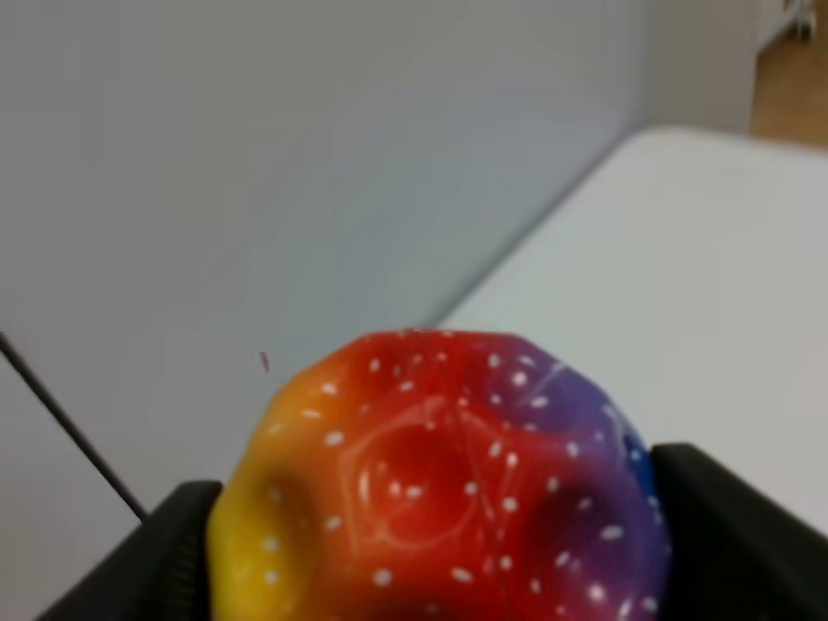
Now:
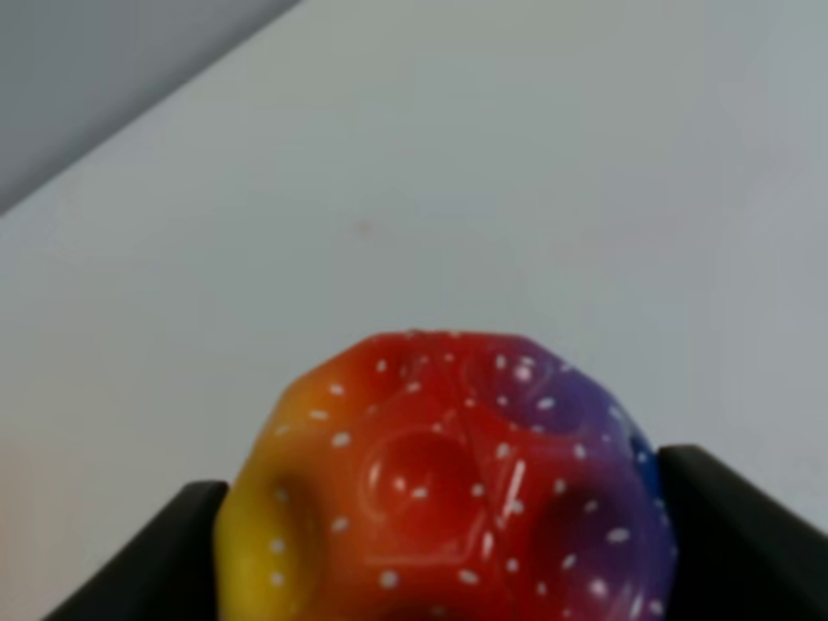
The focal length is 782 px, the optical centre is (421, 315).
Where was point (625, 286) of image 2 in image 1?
out of view
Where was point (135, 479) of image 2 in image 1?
out of view
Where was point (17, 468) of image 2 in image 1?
out of view
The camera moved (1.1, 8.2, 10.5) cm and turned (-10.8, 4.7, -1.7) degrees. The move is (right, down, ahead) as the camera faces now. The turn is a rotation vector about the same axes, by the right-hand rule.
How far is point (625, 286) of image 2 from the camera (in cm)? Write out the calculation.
Same point in image 1: out of view, so can't triangulate
Depth by eye ≈ 25.5 cm
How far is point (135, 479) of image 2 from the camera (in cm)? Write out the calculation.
Same point in image 1: out of view, so can't triangulate
Depth by eye ≈ 26.5 cm
